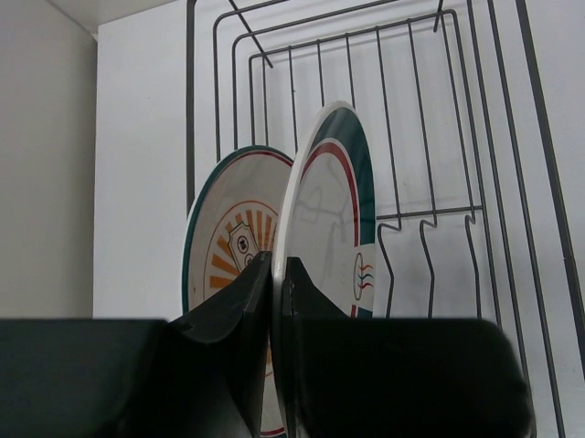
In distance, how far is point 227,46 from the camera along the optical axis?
0.422 m

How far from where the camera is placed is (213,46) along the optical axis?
0.427 m

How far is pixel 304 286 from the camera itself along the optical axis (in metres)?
0.105

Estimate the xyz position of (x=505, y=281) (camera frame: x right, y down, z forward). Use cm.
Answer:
(18.7, 5.2, 31.2)

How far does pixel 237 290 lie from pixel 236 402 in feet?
0.125

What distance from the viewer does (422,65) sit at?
0.358 metres

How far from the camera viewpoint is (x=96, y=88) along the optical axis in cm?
48.4

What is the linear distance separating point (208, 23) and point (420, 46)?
0.825ft

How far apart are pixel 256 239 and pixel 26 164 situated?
31.1cm

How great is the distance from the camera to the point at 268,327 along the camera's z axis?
116 millimetres

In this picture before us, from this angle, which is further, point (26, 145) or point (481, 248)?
point (26, 145)

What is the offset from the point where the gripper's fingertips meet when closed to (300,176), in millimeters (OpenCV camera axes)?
(9, -33, -17)

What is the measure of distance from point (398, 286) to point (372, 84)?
0.205 metres

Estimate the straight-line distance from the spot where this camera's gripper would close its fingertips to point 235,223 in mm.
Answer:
97

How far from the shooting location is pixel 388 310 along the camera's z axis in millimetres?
330

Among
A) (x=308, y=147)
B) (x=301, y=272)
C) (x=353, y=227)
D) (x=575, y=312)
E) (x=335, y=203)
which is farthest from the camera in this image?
(x=575, y=312)

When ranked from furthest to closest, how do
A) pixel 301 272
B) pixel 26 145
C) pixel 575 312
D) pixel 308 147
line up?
1. pixel 26 145
2. pixel 575 312
3. pixel 308 147
4. pixel 301 272

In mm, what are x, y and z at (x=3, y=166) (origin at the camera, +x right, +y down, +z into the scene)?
(-302, -58, 370)

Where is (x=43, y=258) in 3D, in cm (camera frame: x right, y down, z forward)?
(-28.1, 4.1, 40.1)

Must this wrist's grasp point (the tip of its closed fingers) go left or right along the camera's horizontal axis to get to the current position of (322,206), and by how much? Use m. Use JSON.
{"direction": "right", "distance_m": 0.023}

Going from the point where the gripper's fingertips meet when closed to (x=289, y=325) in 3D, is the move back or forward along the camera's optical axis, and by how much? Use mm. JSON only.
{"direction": "back", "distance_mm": 73}

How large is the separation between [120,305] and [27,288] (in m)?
0.093

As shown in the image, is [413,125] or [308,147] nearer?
[308,147]

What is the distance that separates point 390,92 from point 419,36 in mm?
65

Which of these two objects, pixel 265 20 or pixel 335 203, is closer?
pixel 335 203

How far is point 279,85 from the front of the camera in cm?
39.6

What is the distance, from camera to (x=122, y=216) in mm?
432
